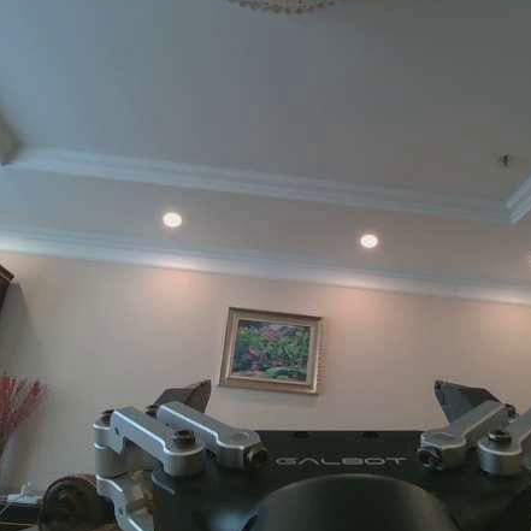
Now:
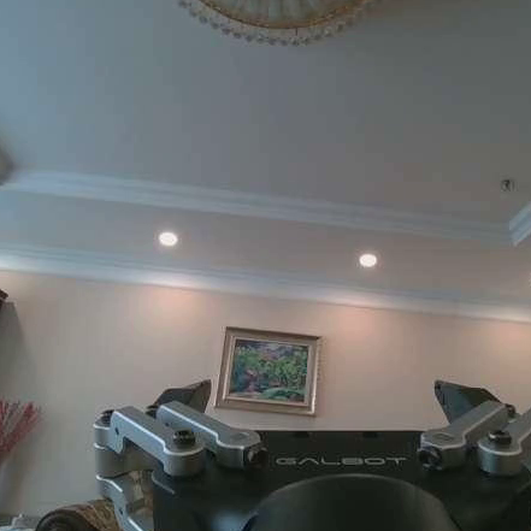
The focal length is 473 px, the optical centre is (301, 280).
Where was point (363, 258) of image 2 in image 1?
[363, 238]
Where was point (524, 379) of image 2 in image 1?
[523, 360]
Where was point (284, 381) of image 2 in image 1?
[287, 360]
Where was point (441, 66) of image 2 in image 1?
[440, 38]
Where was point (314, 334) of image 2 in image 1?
[316, 314]
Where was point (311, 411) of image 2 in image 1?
[313, 389]
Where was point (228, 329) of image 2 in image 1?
[231, 309]
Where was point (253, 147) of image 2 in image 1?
[256, 123]
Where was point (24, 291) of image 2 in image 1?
[30, 273]
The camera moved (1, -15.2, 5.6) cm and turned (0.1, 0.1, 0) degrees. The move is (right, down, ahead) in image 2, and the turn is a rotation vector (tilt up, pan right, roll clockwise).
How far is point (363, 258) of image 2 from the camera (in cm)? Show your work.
In image 1: (363, 238)
Lens distortion: small
Without the rotation = (363, 238) rotated by (-0.1, -0.1, 0) degrees = (362, 239)
Disparity in y = 239 − 258 = -19 px
Pixels from centre = 239 − 280 = -41 px
Depth = (focal length × move down − pixels from centre × move ahead) ÷ disparity = (473 × (-15.2) − (-41) × 5.6) ÷ (-19) = (-7189.6 − (-229.6)) ÷ (-19) = -6960 ÷ (-19) = 366.3 cm
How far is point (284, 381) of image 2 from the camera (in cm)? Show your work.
In image 1: (287, 360)
Lens distortion: small
Without the rotation = (287, 360) rotated by (-0.1, -0.1, 0) degrees = (286, 361)
Disparity in y = 361 − 381 = -20 px
Pixels from centre = 361 − 280 = 81 px
Depth = (focal length × move down − pixels from centre × move ahead) ÷ disparity = (473 × (-15.2) − 81 × 5.6) ÷ (-20) = (-7189.6 − 453.6) ÷ (-20) = -7643.2 ÷ (-20) = 382.2 cm
